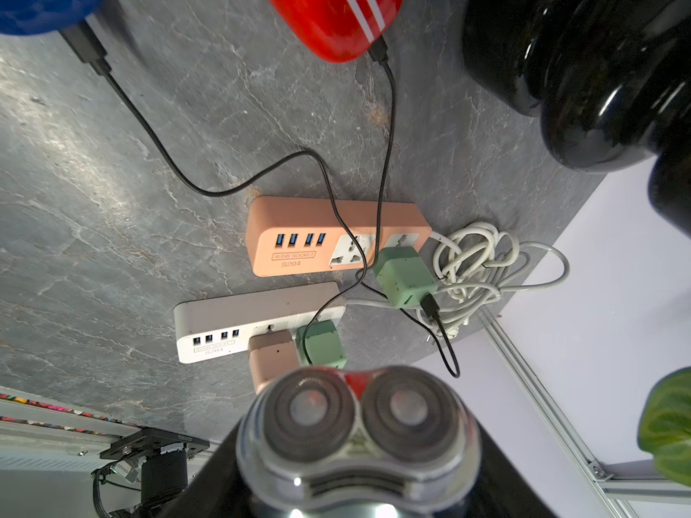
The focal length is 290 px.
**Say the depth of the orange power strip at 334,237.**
22.1 centimetres

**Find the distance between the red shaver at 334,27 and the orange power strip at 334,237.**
12.5 centimetres

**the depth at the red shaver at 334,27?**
12.1 centimetres

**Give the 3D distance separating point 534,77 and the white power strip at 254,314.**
25.9 centimetres

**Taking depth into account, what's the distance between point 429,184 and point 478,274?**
22.3 centimetres

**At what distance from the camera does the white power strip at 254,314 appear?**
27.0 centimetres

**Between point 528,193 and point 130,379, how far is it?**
49.2 centimetres

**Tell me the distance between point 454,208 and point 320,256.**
16.7 centimetres

